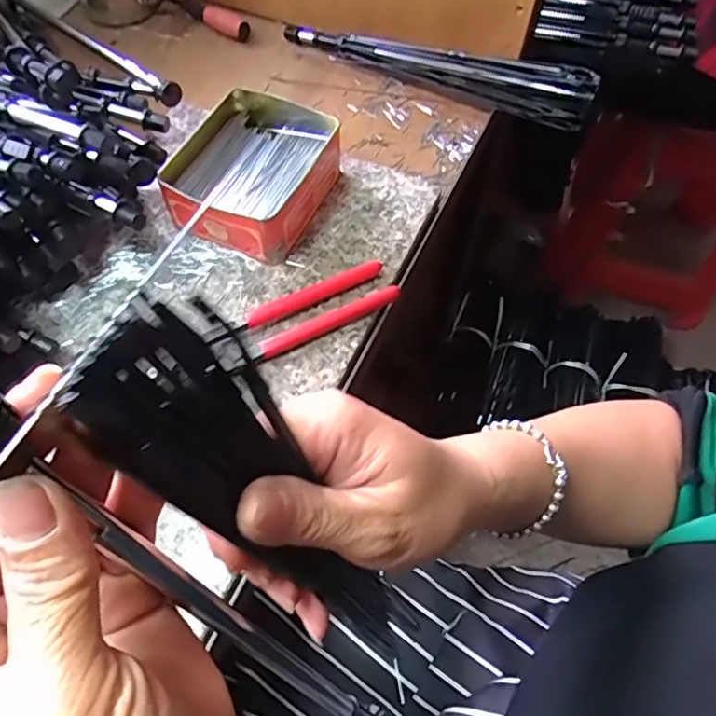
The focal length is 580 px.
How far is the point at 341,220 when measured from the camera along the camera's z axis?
0.460 m

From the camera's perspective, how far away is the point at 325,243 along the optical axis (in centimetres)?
44.7

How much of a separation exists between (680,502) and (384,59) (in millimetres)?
474

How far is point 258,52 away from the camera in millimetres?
599

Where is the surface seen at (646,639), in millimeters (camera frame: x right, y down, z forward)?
(131, 128, 263)

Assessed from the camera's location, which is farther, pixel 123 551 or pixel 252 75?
pixel 252 75

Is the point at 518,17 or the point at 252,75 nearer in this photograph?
the point at 518,17

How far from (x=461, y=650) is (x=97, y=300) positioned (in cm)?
37.0

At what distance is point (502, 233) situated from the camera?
1.469m

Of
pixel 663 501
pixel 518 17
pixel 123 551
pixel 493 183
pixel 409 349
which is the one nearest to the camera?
pixel 123 551

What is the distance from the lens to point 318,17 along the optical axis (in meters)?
0.615

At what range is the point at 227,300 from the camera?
0.419 meters

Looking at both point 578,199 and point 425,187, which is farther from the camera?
point 578,199

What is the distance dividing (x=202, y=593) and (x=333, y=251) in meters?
0.301

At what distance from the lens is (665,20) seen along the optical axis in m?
0.546

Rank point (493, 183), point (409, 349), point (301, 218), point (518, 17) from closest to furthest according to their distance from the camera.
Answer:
point (301, 218) < point (518, 17) < point (409, 349) < point (493, 183)

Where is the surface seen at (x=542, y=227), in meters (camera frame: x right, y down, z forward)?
(0.458, -0.323, 1.438)

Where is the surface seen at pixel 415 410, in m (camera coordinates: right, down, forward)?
(0.103, 0.095, 1.042)

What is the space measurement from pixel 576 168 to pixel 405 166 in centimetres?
88.5

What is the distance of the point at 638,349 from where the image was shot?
1.092 metres

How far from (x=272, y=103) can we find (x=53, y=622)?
425mm

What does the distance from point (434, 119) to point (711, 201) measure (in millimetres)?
889

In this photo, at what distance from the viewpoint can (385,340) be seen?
103.8 cm
